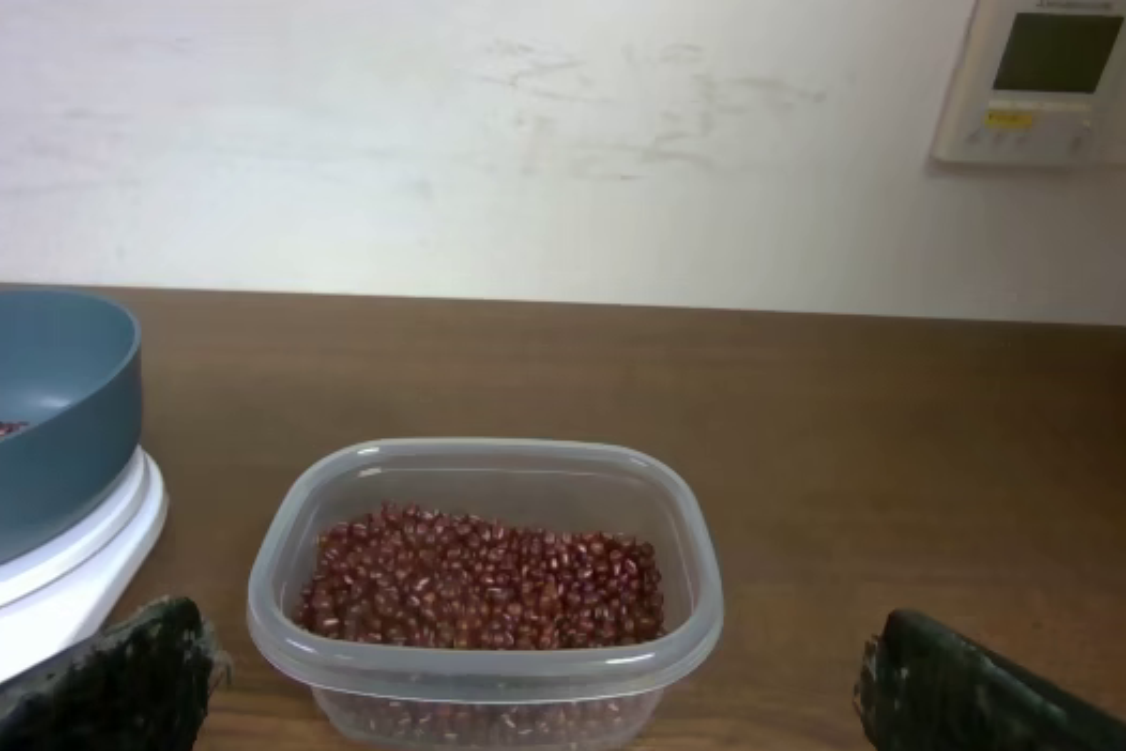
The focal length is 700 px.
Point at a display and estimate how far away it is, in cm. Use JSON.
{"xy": [1058, 50], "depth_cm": 51.3}
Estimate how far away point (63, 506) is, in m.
0.278
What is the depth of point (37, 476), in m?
0.259
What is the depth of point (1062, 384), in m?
0.534
